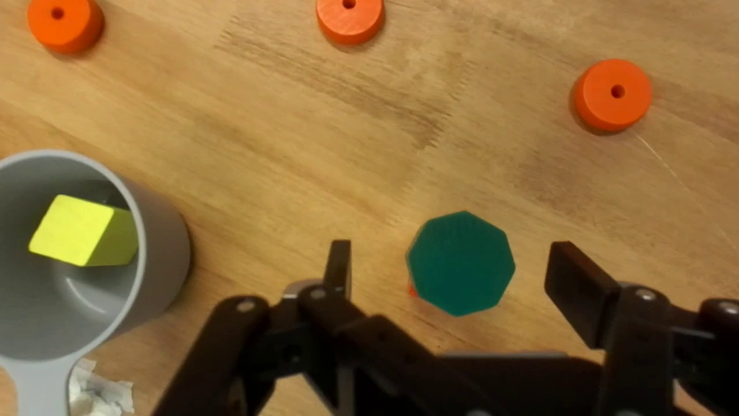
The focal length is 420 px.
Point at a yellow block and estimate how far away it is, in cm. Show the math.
Position in the image: (85, 231)
Edges: (78, 265), (93, 203)
Apparent span = sqrt((93 - 78)^2 + (265 - 203)^2) = 64 px
True span ≈ 2.8 cm
Depth = focal length * true span / apparent span = 420 * 2.8 / 64 = 18.4 cm
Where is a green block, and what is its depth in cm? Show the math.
Position in the image: (460, 256)
Edges: (415, 238), (505, 288)
Apparent span = sqrt((505 - 415)^2 + (288 - 238)^2) = 103 px
True span ≈ 3.7 cm
Depth = focal length * true span / apparent span = 420 * 3.7 / 103 = 15.1 cm
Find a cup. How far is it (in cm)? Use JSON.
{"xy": [70, 305], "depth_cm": 21.6}
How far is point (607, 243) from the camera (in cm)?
22.1
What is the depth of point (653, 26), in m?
0.231
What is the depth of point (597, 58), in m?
0.231
